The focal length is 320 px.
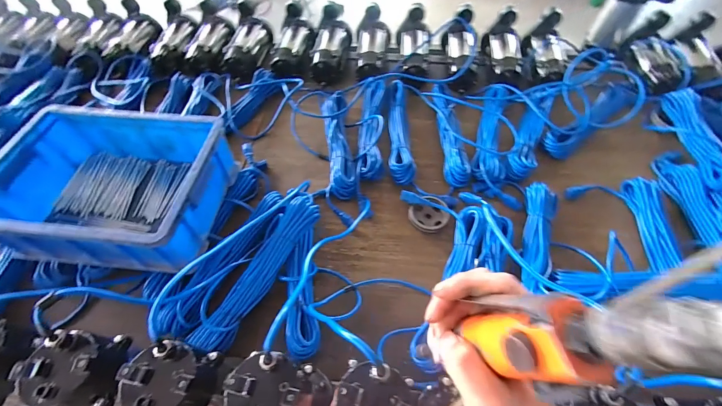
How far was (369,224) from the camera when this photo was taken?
0.757 metres

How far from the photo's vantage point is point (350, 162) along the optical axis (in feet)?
2.668

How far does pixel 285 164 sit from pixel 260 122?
0.655ft

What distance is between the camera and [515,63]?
978 mm

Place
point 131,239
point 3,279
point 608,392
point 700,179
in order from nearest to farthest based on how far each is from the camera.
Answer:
point 608,392 < point 131,239 < point 3,279 < point 700,179

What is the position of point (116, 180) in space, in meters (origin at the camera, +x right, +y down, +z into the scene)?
(-0.579, -0.052, 0.766)

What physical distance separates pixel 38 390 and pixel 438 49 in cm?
123.9

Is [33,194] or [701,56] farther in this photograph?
[701,56]

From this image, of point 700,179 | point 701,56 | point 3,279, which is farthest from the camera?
point 701,56

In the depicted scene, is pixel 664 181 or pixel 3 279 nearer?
pixel 3 279

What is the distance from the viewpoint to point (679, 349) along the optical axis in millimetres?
103

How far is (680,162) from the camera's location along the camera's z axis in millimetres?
821

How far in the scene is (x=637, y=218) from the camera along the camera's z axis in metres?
0.746

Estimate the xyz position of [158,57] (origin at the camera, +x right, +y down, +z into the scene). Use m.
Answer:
(-0.671, -0.483, 1.072)

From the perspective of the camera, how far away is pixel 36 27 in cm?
123.6

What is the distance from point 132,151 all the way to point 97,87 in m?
0.415

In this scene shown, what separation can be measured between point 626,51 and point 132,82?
1.629 metres

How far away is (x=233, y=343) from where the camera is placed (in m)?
0.620

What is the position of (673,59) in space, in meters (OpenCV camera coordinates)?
(0.944, -0.432, 0.975)

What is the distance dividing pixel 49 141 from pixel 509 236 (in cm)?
103.3

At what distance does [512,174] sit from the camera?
2.650ft

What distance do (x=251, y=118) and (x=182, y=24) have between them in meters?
0.516

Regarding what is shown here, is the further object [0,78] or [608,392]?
[0,78]
